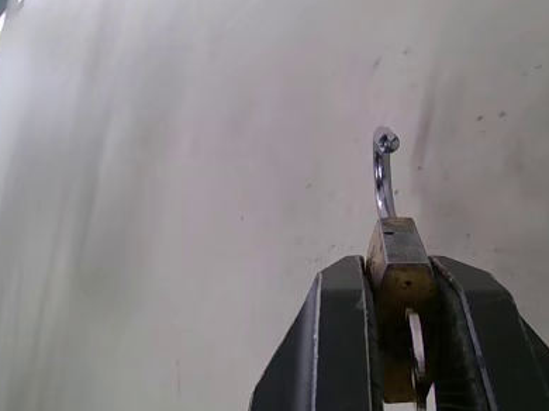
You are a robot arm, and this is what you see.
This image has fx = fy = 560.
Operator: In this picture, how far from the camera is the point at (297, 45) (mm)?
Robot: 174
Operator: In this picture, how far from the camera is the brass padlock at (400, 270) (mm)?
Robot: 83
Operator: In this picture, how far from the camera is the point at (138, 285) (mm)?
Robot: 227
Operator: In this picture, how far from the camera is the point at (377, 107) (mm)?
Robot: 142
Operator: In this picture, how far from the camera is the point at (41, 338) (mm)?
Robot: 305
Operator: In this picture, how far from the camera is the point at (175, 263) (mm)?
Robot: 207
